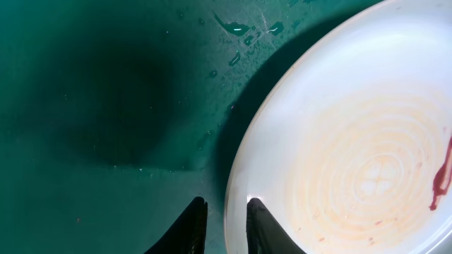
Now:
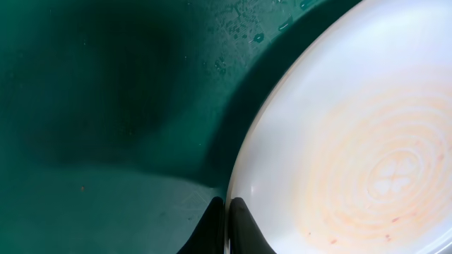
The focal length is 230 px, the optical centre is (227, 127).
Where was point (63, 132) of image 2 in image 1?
[56, 173]
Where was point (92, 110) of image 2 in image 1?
[78, 152]
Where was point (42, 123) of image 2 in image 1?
[37, 168]
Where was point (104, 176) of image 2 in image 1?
[95, 207]
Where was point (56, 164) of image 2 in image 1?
[54, 201]
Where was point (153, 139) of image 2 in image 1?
[134, 170]
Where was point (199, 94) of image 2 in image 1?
[168, 127]
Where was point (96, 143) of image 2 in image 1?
[85, 179]
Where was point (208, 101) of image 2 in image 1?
[177, 133]
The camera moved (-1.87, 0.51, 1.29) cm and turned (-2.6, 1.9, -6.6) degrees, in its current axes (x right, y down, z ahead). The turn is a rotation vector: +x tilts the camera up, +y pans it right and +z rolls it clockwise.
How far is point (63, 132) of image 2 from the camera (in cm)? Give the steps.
Match in image 1: (56, 173)
Lens distortion: small
Corrected for the turn = (56, 173) rotated by (2.6, -1.9, 6.6) degrees = (41, 143)
Shift in x = 41 - 63 = -22 px
Pixels from centre = 41 - 227 = -186 px
Depth = (focal length * move right - pixels from centre * move ahead) / shift = (230 * (-1.87) - (-186) * 1.29) / (-22) = (-430.1 - (-239.94)) / (-22) = -190.16 / (-22) = 8.6 cm
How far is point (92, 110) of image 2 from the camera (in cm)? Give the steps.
Match in image 1: (78, 152)
Lens distortion: small
Corrected for the turn = (78, 152) rotated by (2.6, -1.9, 6.6) degrees = (66, 124)
Shift in x = 66 - 92 = -26 px
Pixels from centre = 66 - 227 = -161 px
Depth = (focal length * move right - pixels from centre * move ahead) / shift = (230 * (-1.87) - (-161) * 1.29) / (-26) = (-430.1 - (-207.69)) / (-26) = -222.41 / (-26) = 8.6 cm
